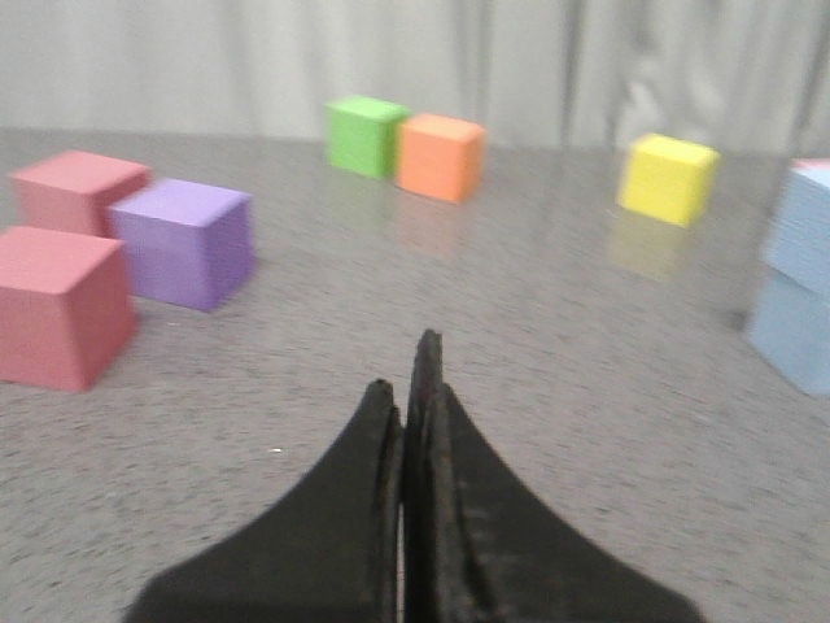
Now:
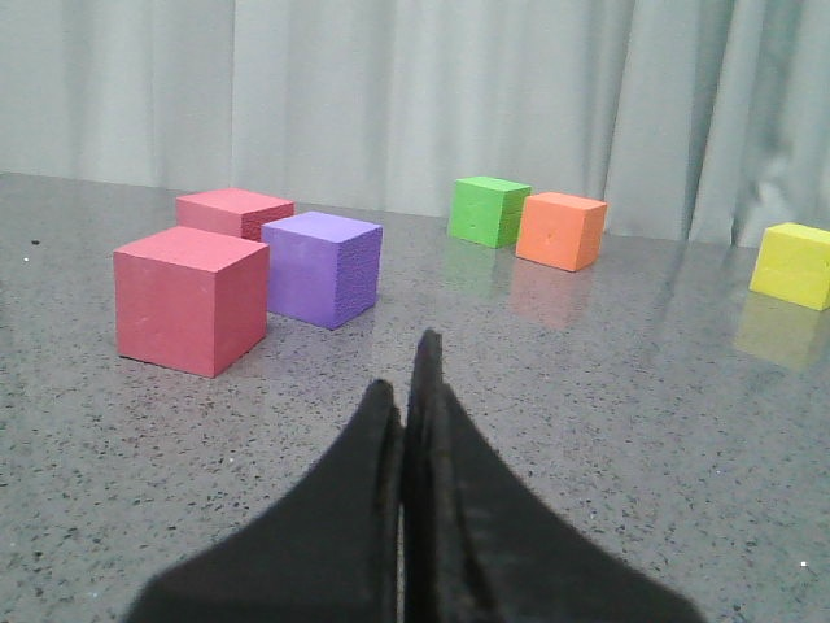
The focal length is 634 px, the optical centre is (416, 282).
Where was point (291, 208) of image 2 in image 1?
[144, 178]
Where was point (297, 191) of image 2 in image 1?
[159, 120]
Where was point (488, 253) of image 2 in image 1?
[369, 186]
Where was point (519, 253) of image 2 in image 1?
[401, 185]
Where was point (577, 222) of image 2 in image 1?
[456, 154]
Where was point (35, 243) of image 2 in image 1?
out of view
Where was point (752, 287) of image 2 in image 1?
[624, 204]
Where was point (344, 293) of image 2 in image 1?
[217, 273]
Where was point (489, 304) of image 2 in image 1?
[371, 255]
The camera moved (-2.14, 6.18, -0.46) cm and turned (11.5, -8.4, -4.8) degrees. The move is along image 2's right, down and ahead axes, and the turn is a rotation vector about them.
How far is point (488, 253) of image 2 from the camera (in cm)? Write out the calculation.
In image 1: (369, 186)
Lens distortion: small
Corrected for the turn = (369, 186) rotated by (-11.5, 8.4, 4.8) degrees = (465, 314)
Shift in y = 314 - 253 = 61 px
Pixels from centre = 314 - 282 = 32 px
Depth = (focal length · move down - pixels from centre · move ahead) / shift = (634 · 6.18 - 32 · (-0.46)) / 61 = (3918.12 - (-14.72)) / 61 = 3932.84 / 61 = 64.5 cm
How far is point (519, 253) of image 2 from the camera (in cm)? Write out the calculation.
In image 1: (401, 185)
Lens distortion: small
Corrected for the turn = (401, 185) rotated by (-11.5, 8.4, 4.8) degrees = (497, 316)
Shift in y = 316 - 253 = 63 px
Pixels from centre = 316 - 282 = 34 px
Depth = (focal length · move down - pixels from centre · move ahead) / shift = (634 · 6.18 - 34 · (-0.46)) / 63 = (3918.12 - (-15.64)) / 63 = 3933.76 / 63 = 62.4 cm
